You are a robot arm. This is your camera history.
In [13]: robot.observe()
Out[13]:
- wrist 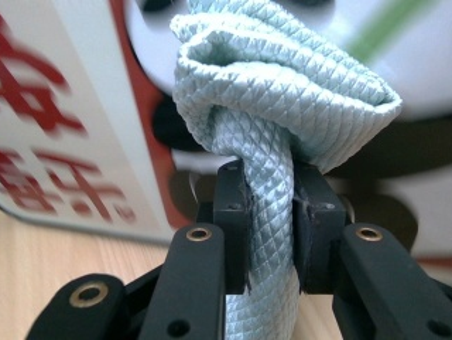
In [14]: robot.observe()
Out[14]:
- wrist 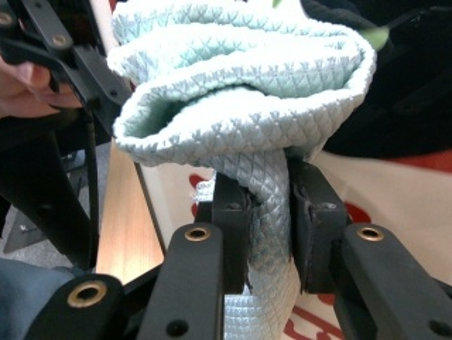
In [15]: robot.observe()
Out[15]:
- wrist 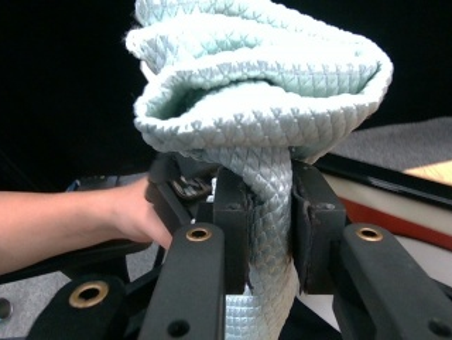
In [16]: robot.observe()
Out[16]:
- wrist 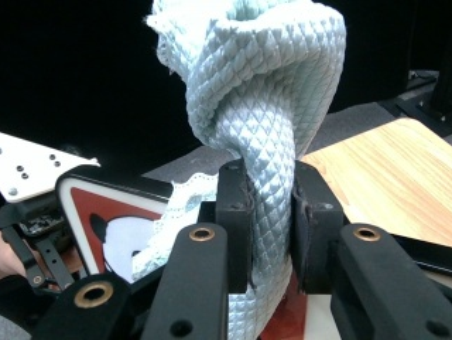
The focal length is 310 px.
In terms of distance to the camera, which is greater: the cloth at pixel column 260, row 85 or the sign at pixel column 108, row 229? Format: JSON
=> {"result": "sign"}
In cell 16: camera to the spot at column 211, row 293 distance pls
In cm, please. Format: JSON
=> {"result_cm": 5.5}
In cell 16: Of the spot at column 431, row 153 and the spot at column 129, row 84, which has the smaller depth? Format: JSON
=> {"result": "spot at column 431, row 153"}
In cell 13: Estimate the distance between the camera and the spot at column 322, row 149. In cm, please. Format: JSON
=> {"result_cm": 8.6}
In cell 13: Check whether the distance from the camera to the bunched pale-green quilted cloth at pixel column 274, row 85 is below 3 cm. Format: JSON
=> {"result": false}
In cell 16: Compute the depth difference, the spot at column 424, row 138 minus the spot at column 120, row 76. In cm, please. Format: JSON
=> {"result_cm": -59.1}
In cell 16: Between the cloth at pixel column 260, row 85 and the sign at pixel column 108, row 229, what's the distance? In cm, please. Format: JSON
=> {"result_cm": 11.8}
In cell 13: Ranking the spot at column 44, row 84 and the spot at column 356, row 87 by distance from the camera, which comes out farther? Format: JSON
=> {"result": "spot at column 44, row 84"}
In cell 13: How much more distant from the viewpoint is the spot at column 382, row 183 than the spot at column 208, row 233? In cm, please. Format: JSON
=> {"result_cm": 4.6}
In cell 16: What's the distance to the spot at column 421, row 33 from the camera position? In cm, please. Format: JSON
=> {"result_cm": 122.9}
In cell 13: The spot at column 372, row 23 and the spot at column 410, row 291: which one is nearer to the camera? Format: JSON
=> {"result": "spot at column 410, row 291"}
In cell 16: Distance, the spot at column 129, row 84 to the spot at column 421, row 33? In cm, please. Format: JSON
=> {"result_cm": 119.2}
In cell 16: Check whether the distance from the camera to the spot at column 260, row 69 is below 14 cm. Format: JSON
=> {"result": true}
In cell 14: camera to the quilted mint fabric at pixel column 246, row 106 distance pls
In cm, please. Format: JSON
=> {"result_cm": 7.1}
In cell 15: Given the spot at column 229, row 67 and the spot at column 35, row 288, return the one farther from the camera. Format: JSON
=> {"result": "spot at column 35, row 288"}
